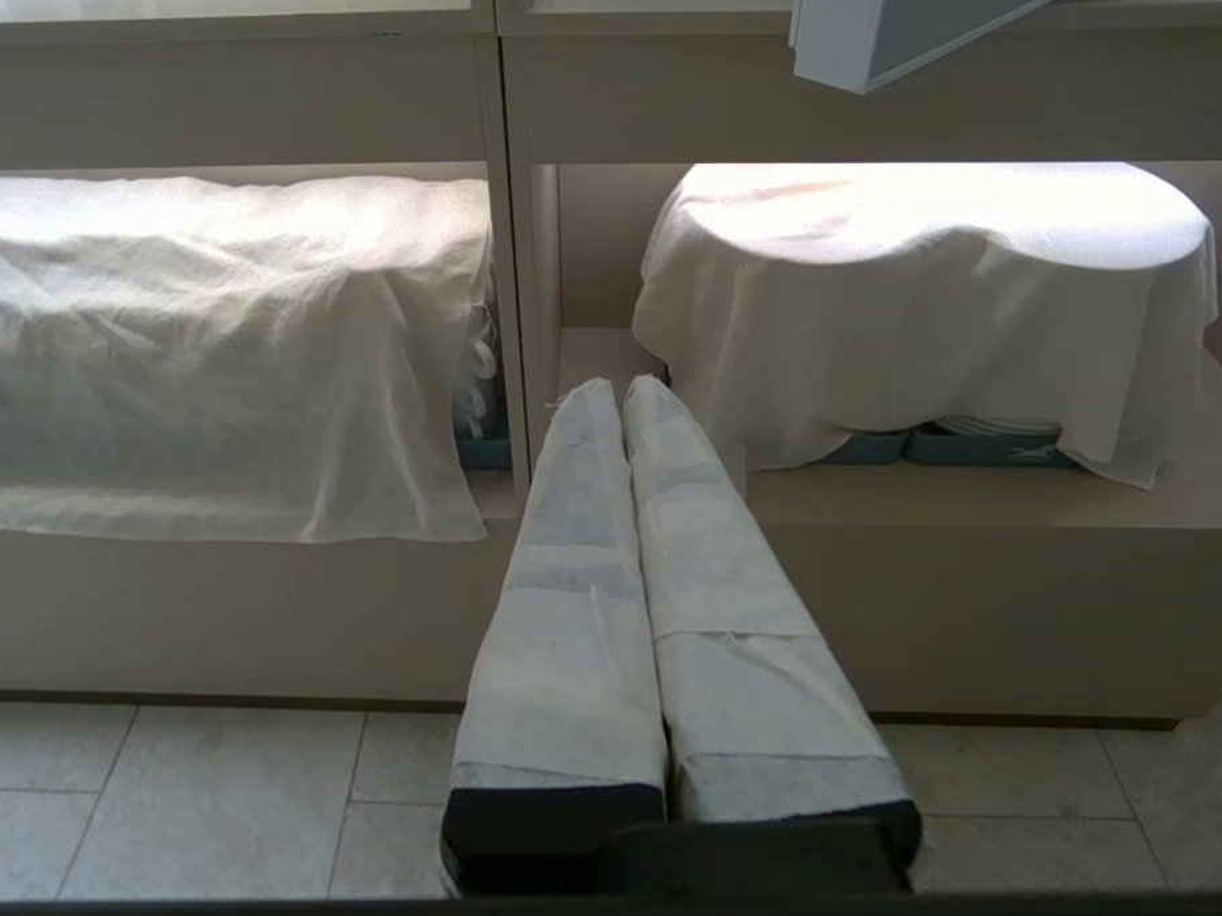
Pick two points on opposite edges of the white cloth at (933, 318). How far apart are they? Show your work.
Physical span ≈ 54.4 cm
Endpoints: (636, 309), (1204, 328)
Apparent span = sqrt((1204 - 636)^2 + (328 - 309)^2) = 568 px
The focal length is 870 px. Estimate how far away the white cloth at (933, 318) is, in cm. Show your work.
Distance from the camera = focal length * physical span / apparent span = 870 * 54.4 / 568 = 83.3 cm
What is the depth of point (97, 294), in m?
0.903
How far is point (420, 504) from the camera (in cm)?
89.6
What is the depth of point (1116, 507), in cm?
89.4
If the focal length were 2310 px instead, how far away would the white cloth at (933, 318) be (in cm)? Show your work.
Distance from the camera = focal length * physical span / apparent span = 2310 * 54.4 / 568 = 221.2 cm
